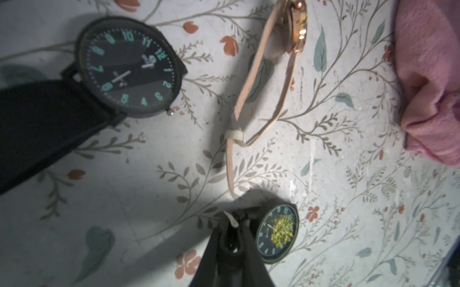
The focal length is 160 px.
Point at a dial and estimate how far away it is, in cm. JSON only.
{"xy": [128, 64], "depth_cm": 7.2}
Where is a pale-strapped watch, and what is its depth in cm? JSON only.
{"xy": [290, 10], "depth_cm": 8.9}
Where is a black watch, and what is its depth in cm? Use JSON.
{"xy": [122, 80], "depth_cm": 7.0}
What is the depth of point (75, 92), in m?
0.062
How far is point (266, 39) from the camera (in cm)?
9.6
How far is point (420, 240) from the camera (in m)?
0.216
